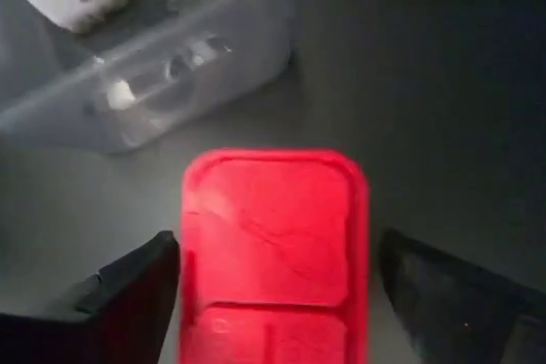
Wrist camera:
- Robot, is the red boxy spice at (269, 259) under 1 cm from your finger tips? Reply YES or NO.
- NO
